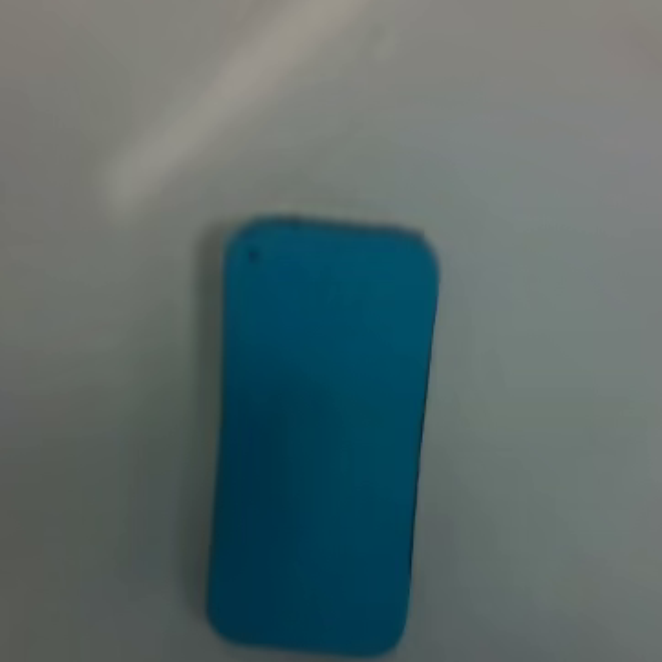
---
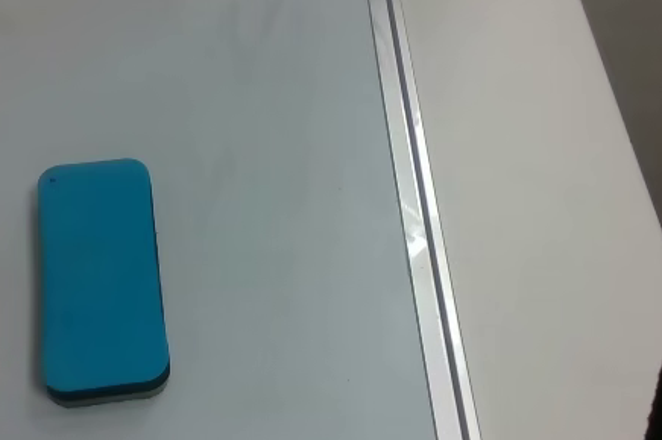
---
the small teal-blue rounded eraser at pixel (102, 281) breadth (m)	0.048
